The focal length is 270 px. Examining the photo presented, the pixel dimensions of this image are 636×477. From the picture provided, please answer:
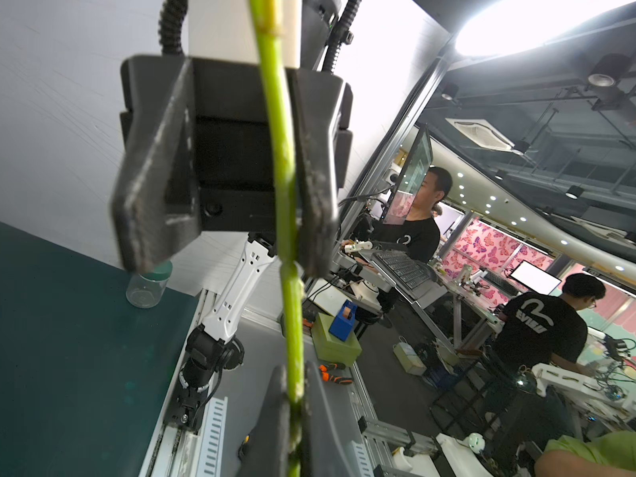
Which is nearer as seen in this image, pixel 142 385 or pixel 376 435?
pixel 142 385

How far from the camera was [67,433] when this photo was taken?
375 millimetres

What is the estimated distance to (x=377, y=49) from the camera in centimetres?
66.1

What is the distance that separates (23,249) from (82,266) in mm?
120

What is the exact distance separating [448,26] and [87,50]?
2.817ft

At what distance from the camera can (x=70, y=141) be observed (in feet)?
1.960

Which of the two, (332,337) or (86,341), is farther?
(332,337)

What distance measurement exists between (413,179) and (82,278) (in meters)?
0.872

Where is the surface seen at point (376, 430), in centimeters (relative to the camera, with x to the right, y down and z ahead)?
(14.7, 46.9, 73.1)

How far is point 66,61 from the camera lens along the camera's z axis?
54.4 centimetres

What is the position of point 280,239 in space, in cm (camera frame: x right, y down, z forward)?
(-1.2, 0.0, 8.1)

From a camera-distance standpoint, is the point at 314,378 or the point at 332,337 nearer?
the point at 314,378

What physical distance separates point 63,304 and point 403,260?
856 millimetres

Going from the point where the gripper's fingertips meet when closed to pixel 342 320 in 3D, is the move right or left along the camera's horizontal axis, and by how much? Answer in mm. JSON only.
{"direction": "right", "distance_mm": 84}

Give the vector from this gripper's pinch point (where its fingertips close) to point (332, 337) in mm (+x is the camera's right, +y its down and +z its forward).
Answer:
(51, 247, 773)

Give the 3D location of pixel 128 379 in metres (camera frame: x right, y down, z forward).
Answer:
(-0.368, 0.257, 0.487)

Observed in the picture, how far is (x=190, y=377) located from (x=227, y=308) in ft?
0.557

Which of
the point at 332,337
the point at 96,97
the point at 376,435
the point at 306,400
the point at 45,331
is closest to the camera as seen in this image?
the point at 306,400

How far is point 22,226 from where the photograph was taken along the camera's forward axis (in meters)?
0.636

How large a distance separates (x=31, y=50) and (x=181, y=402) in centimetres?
79.3

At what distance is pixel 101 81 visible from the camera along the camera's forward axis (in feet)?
1.876

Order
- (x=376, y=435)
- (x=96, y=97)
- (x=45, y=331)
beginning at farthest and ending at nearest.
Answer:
(x=376, y=435), (x=96, y=97), (x=45, y=331)

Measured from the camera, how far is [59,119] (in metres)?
0.577

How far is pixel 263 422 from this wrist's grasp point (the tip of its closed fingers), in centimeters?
2.8

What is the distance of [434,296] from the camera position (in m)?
0.773

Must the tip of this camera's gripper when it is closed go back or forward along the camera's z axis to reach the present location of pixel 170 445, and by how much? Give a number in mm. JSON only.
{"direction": "forward", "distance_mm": 353}

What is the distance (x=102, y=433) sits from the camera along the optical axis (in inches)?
15.82
